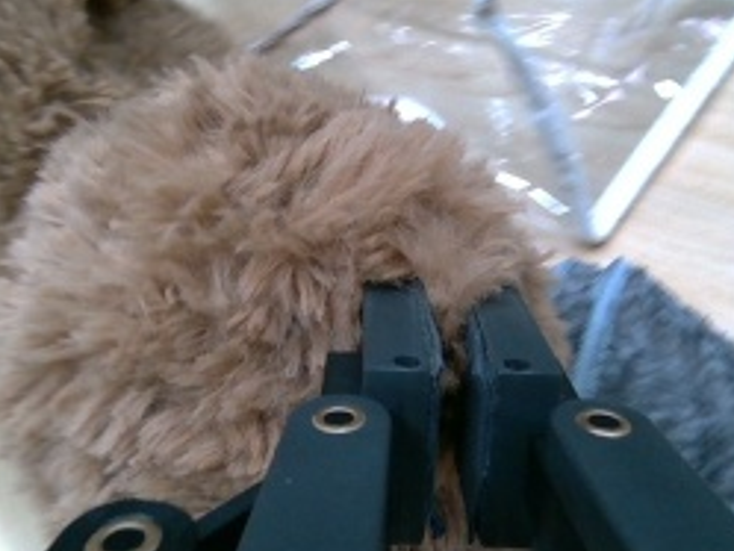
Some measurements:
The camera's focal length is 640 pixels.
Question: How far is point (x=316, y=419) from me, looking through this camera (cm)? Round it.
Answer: 7

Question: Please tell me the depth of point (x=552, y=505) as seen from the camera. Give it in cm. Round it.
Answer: 7

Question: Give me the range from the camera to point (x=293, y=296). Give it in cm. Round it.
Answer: 11

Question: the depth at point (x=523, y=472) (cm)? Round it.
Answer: 8

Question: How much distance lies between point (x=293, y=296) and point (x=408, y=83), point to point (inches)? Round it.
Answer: 10

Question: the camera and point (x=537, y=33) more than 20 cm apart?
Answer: Yep.

